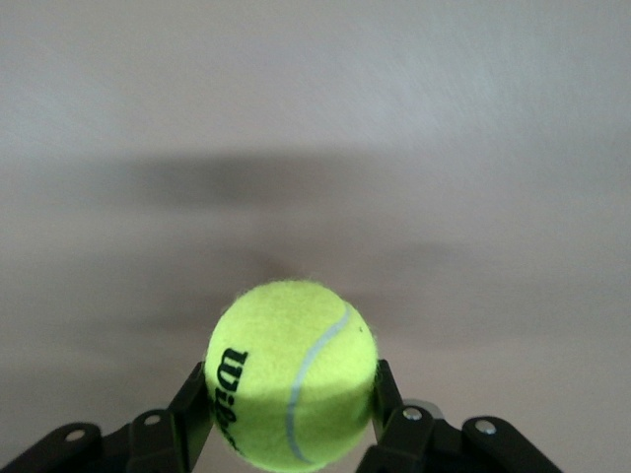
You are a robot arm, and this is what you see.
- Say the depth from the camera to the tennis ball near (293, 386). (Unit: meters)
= 0.115
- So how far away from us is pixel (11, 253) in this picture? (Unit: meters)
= 0.235
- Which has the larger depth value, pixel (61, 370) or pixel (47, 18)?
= pixel (61, 370)
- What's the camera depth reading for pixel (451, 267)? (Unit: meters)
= 0.226
